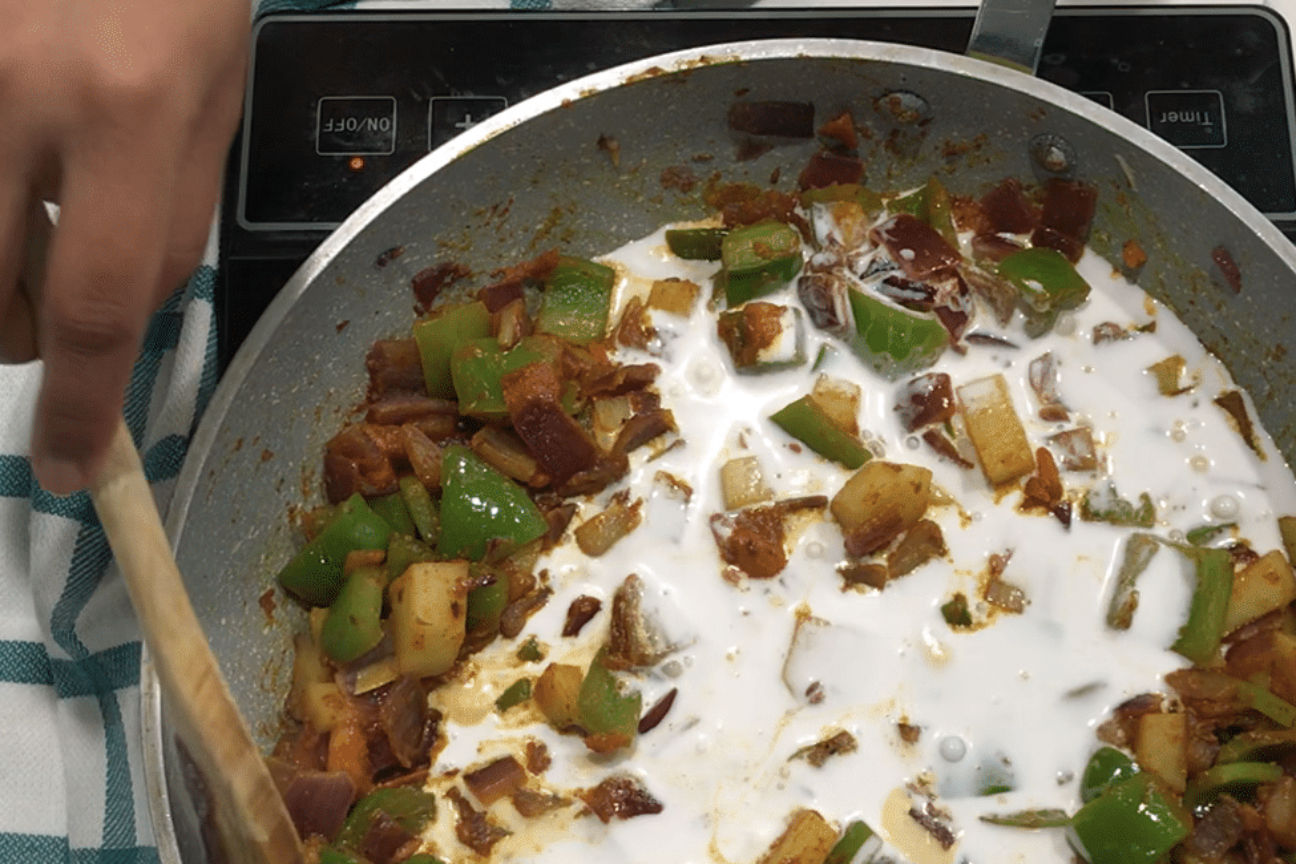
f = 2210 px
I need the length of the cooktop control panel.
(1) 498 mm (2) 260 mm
2
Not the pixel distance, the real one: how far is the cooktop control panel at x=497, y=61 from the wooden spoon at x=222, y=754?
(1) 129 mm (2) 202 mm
2
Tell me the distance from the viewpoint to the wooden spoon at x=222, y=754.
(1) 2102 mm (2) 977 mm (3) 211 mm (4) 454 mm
4
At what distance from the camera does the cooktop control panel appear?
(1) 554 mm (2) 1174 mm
1
